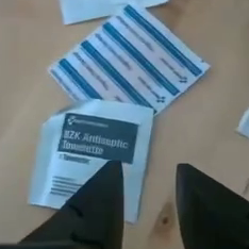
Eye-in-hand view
Distance of the blue striped packet at [129, 54] from the lens in cm? Answer in JSON.
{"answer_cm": 18.5}
Of the point at [0, 232] and the point at [219, 18], is the latter farther from the camera? Answer in JSON.
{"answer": true}
The point at [151, 37] — depth in cm? Answer in JSON.
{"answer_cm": 18.6}
The point at [135, 246] — depth in cm? Answer in JSON.
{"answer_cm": 15.5}
What's the distance to the point at [181, 248] from the camera position in cm? Answer in JSON.
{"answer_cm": 15.4}
Where along the depth axis is the point at [13, 151], counting from the camera in cm? Answer in JSON.
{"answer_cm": 17.3}
Depth estimate for the point at [205, 104], please. In cm, please. Answer in JSON.
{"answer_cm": 17.3}
